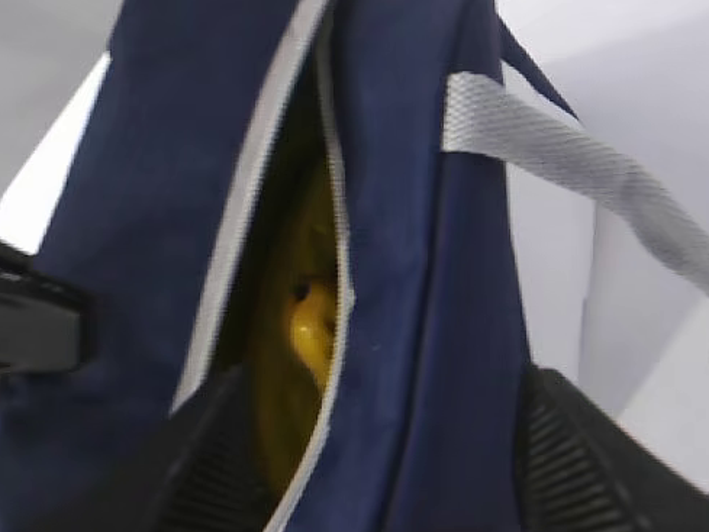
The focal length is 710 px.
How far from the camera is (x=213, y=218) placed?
0.207m

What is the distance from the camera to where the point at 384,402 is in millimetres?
164

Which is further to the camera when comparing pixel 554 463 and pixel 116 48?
pixel 116 48

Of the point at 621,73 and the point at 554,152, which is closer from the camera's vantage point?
the point at 554,152

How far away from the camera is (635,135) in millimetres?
362

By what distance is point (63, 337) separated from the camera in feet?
0.710

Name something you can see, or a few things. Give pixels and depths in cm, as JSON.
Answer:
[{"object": "rounded yellow fruit", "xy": [302, 325], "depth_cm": 24.9}, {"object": "lunch bag", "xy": [418, 206], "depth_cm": 16.5}]

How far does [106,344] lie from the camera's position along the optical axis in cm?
22.2

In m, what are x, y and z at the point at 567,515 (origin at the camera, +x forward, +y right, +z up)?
(0.092, 0.028, -0.032)

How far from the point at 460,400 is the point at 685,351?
0.204 m

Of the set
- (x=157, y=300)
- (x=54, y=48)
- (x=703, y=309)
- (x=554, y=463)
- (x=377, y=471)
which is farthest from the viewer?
(x=54, y=48)

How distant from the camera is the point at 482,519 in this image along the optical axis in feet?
0.560

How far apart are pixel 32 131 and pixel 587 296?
0.899m

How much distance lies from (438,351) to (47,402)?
5.23 inches

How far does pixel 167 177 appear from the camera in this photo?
205 mm

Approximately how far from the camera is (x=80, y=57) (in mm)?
1040

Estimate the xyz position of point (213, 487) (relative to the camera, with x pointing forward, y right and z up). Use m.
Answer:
(0.100, -0.019, -0.031)

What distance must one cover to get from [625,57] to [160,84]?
27.1 centimetres
